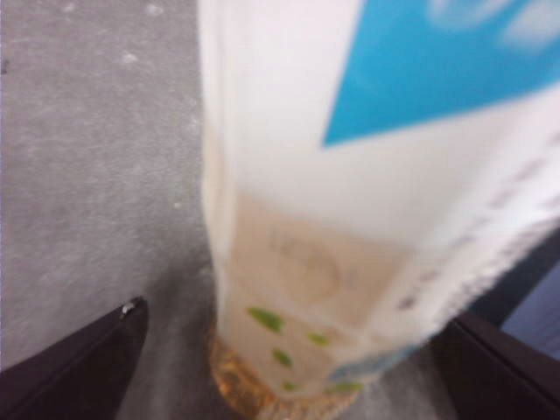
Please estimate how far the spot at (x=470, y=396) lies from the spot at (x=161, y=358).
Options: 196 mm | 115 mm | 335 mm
115 mm
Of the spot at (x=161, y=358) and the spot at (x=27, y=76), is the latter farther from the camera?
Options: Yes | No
Yes
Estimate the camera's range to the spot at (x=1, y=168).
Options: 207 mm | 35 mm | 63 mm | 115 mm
207 mm
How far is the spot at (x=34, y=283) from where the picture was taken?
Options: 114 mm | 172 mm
172 mm
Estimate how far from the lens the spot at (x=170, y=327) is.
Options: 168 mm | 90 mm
168 mm
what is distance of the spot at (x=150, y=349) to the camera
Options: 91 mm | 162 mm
162 mm
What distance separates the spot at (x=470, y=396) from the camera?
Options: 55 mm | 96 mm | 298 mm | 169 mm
96 mm
